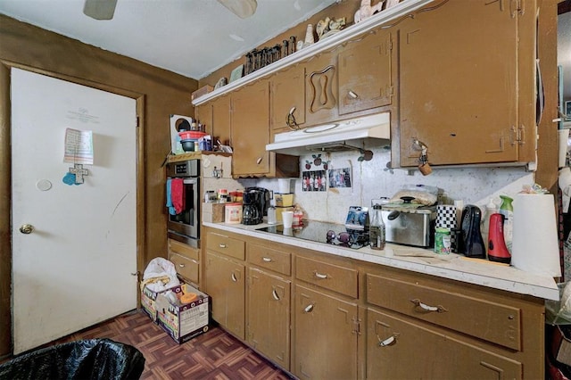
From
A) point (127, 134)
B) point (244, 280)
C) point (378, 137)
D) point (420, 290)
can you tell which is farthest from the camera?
point (127, 134)

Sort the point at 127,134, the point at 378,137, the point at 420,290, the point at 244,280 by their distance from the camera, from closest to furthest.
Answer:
1. the point at 420,290
2. the point at 378,137
3. the point at 244,280
4. the point at 127,134

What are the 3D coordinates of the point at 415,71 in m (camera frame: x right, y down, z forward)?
(0.70, -0.64, 1.30)

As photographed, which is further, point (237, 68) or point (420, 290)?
point (237, 68)

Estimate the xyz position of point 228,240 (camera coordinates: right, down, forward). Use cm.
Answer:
(-46, 41, 198)

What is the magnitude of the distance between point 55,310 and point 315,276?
86.8 inches

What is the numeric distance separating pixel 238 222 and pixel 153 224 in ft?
3.53

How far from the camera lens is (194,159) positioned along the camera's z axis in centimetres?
227

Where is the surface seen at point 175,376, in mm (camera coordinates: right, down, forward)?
(-743, 1260, 1633)

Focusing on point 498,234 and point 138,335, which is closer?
point 498,234

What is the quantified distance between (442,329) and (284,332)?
0.95m

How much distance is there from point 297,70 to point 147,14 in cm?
121

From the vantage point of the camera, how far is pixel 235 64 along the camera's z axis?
100 inches

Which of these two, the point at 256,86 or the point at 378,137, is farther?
the point at 256,86

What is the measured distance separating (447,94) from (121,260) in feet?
9.59

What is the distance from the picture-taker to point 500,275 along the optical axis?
941mm

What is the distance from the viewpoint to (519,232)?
101 centimetres

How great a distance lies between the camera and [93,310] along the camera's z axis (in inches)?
86.7

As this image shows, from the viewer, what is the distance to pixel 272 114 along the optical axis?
2004mm

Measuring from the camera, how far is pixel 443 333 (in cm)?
104

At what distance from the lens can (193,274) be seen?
234 cm

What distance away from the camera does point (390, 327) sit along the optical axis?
118 cm

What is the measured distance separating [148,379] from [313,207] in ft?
5.55
